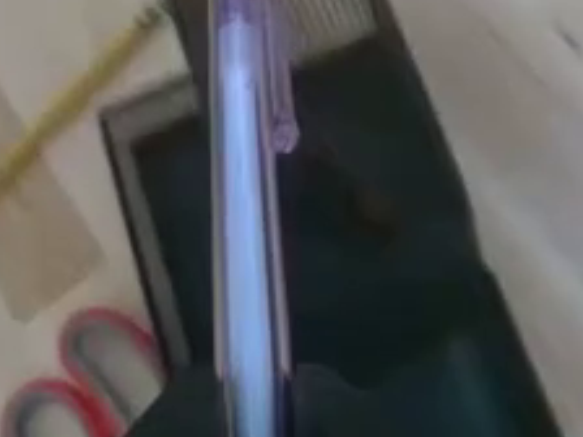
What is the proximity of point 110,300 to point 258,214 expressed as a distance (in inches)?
8.57

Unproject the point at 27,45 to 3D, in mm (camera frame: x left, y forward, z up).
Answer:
(116, 363, 76)

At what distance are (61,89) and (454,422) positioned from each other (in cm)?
20.6

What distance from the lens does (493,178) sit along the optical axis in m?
0.303

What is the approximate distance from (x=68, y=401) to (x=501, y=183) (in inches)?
6.94

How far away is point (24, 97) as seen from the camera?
357 millimetres

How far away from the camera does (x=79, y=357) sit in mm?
320

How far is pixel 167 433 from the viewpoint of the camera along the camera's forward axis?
0.082m

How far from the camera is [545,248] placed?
29.4cm

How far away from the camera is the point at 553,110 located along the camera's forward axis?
30.5cm

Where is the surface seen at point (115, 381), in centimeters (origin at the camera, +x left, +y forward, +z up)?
(6.8, 31.6, -6.2)

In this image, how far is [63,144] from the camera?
346 mm

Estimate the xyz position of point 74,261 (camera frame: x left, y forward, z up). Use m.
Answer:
(0.088, 0.332, -0.017)

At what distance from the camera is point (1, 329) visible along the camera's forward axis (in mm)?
332

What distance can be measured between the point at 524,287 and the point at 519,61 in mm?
80

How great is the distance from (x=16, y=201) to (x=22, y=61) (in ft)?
0.211

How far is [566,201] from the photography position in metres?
0.296

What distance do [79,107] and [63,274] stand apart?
71mm
